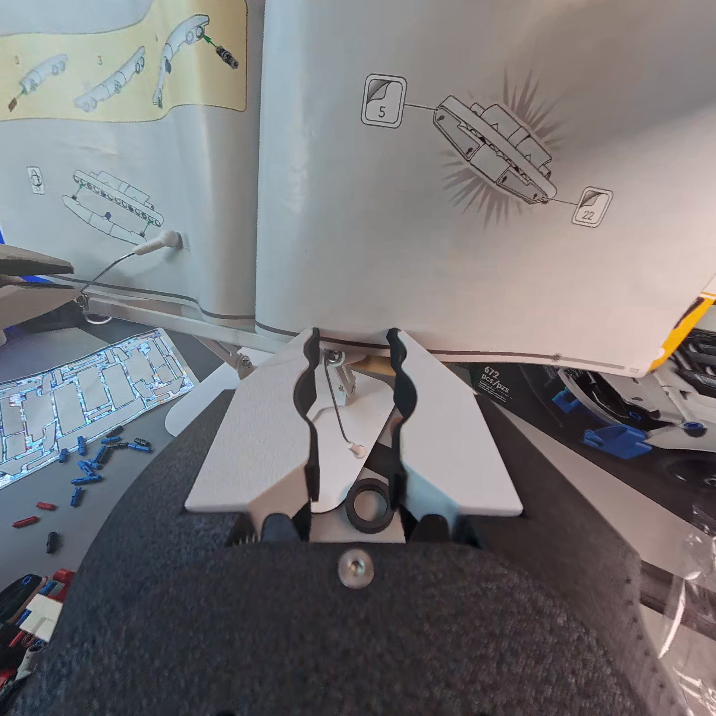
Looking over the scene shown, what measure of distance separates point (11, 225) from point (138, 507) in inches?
11.51

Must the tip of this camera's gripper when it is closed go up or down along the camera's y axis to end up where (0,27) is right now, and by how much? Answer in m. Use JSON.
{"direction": "up", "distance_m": 0.180}

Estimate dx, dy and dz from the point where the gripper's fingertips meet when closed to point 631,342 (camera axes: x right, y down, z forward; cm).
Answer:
(14.2, 0.6, 0.4)

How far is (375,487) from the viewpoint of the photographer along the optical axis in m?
0.268

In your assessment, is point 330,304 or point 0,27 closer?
point 330,304

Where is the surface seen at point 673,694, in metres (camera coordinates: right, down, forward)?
(0.043, 0.046, 0.041)

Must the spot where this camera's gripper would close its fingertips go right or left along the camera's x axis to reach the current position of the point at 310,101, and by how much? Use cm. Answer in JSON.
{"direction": "left", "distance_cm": 1.9}

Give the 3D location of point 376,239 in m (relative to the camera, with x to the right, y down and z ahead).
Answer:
(0.009, -0.054, 0.137)

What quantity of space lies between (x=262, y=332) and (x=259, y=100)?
0.109 metres

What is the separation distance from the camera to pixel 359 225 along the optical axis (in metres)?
0.135

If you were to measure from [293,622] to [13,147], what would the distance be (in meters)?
0.325

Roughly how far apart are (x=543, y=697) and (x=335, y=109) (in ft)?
0.551

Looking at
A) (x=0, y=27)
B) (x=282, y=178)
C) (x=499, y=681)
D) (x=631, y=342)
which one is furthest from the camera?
(x=0, y=27)

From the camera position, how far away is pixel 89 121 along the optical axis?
176 mm

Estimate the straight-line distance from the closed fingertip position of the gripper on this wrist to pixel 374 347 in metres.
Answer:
0.013

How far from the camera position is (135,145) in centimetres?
17.4

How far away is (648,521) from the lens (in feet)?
0.837

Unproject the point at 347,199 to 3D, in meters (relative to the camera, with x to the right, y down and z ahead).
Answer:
(-0.005, -0.070, 0.132)

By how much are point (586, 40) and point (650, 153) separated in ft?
0.164

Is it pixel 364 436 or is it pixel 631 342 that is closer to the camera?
pixel 631 342

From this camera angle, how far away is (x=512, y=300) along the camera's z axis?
0.478 feet

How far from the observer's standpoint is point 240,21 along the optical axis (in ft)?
0.425

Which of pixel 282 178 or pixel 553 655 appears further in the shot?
pixel 282 178

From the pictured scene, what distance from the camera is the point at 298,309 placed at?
154 mm

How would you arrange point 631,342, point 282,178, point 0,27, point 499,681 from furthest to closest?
1. point 0,27
2. point 631,342
3. point 282,178
4. point 499,681

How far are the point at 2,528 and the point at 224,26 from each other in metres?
0.404

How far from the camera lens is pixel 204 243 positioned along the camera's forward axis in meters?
0.166
